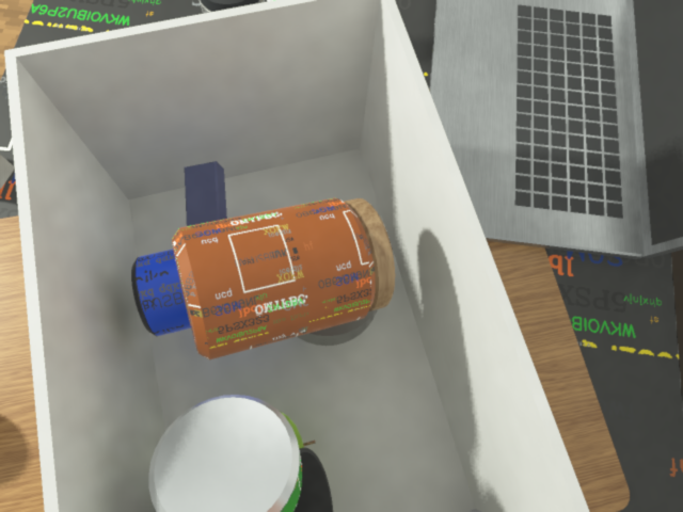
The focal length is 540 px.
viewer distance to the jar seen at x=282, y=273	0.330 metres
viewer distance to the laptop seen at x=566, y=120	0.595 metres
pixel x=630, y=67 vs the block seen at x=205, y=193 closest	The block seen at x=205, y=193
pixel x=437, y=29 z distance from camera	0.630 metres
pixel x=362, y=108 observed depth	0.514 metres
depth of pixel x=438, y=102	0.597 metres
